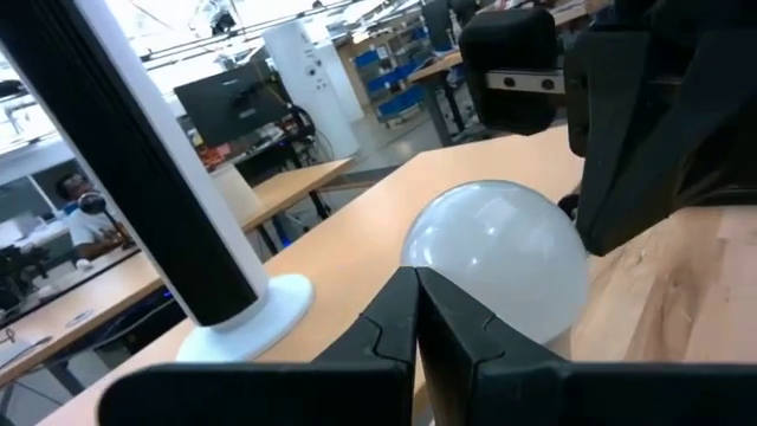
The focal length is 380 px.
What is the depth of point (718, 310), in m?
0.383
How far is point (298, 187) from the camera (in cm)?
167.0
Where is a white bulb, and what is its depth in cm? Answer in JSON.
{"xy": [492, 236], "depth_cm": 11.5}
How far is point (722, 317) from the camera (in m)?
0.375
